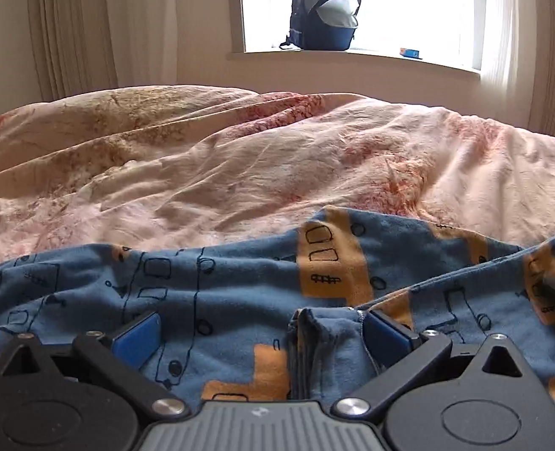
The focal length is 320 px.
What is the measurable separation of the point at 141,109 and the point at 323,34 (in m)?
1.433

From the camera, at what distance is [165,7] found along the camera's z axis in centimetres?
126.3

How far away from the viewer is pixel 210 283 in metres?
0.164

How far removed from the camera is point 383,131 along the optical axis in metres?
0.328

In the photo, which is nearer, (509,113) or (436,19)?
(509,113)

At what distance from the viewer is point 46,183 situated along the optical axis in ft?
0.960

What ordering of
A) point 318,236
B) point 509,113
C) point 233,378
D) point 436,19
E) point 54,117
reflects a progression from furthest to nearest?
point 436,19 > point 509,113 > point 54,117 > point 318,236 > point 233,378

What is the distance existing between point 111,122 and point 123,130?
0.026m

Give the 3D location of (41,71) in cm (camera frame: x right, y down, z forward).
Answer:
(-154.6, -105.5, 147.3)

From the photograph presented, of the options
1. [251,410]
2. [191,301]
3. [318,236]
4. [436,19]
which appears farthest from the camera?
[436,19]

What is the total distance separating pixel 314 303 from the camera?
16.4 centimetres

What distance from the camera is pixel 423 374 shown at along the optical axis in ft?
0.238

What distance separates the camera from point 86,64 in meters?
1.447

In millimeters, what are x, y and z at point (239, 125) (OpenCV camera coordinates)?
(-42, -115, 347)

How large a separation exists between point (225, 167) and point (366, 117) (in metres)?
0.205

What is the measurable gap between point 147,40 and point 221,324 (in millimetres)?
1700

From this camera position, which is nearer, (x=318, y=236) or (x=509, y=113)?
(x=318, y=236)

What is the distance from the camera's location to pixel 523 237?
20.4cm

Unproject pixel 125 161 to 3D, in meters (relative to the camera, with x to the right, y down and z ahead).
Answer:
(-0.168, -0.073, 0.316)

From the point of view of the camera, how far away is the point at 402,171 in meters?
0.269

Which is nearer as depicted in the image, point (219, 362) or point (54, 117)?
point (219, 362)

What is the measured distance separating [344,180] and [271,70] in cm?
144.9

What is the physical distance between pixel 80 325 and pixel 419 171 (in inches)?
11.49
